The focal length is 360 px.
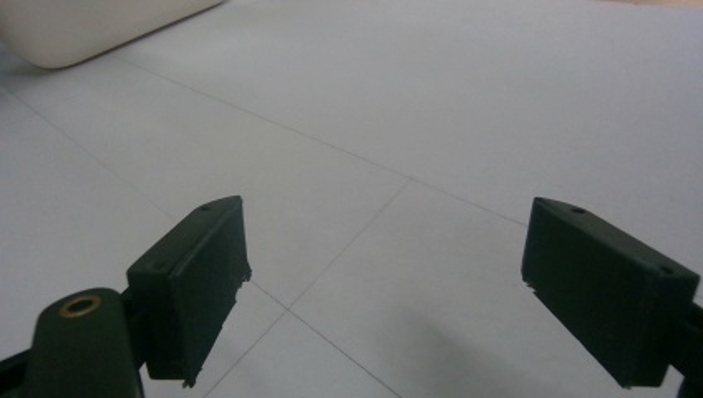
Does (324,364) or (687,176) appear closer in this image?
(324,364)

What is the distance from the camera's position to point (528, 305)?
0.137 m

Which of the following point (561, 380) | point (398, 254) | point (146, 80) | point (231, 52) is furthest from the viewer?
point (231, 52)

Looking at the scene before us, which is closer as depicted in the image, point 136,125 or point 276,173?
point 276,173

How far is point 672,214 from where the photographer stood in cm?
16.0

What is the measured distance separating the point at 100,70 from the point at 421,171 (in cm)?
32.6

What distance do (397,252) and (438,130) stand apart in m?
0.095

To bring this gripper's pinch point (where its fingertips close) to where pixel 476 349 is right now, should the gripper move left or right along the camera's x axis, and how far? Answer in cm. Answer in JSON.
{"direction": "right", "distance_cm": 3.6}

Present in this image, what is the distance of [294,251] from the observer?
16.7 centimetres

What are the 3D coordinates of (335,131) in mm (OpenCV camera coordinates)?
(-10, -42, 230)

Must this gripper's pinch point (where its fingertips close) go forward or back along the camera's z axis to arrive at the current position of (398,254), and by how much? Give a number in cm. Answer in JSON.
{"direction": "forward", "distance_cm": 4.7}

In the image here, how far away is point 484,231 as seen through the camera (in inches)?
6.43

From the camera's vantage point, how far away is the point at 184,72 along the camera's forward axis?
0.317m

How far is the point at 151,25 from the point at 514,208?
0.403 meters

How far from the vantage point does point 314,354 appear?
0.434 ft

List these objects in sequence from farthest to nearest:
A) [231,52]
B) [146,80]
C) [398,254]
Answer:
1. [231,52]
2. [146,80]
3. [398,254]

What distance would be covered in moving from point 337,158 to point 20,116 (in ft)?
0.888

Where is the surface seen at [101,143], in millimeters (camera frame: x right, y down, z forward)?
(-173, -38, 249)

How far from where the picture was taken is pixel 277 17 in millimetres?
396

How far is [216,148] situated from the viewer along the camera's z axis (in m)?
0.231

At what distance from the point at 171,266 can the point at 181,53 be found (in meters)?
0.344

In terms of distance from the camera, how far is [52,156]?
24.3 cm

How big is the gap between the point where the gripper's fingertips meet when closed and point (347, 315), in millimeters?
50

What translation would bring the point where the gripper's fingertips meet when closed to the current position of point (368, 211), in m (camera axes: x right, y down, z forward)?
(0.000, 0.000, 0.067)

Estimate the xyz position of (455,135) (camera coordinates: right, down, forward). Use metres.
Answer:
(0.062, -0.038, 0.216)

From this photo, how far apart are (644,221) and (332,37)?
0.284 meters

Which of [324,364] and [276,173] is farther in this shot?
[276,173]
